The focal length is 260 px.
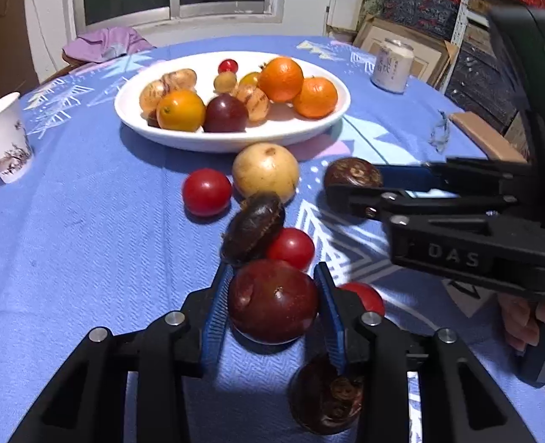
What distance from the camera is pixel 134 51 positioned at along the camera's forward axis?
2.434ft

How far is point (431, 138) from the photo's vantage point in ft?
0.91

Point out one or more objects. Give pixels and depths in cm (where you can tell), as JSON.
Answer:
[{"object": "drink can", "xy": [393, 64], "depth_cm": 33.6}, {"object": "brown water chestnut", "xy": [352, 173]}, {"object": "paper cup", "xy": [3, 136]}, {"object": "white plate", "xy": [141, 125], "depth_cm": 17.5}, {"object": "yellow pear-like fruit", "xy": [265, 170], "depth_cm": 16.1}, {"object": "dark red plum", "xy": [271, 301], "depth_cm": 9.7}]

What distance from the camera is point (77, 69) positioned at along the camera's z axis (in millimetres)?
713

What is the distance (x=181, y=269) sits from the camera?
14.6 centimetres

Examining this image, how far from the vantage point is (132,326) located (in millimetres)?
119

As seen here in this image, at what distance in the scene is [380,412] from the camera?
0.141ft

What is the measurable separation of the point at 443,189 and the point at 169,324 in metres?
0.17

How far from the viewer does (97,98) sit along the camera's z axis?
0.29m

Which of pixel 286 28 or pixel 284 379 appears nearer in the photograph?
pixel 284 379

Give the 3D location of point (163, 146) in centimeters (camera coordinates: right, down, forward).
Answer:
(-10.1, -6.8, 21.9)

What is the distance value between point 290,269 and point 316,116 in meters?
0.19

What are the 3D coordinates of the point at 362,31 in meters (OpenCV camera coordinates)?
(0.555, -1.148, 1.203)

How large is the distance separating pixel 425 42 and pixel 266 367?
1439 millimetres

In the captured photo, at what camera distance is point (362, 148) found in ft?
0.80

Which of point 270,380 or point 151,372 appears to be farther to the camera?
point 270,380

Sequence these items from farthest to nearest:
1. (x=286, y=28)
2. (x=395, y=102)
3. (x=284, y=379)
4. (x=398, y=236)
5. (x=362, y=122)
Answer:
(x=286, y=28), (x=395, y=102), (x=362, y=122), (x=284, y=379), (x=398, y=236)

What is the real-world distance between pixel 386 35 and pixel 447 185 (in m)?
1.47
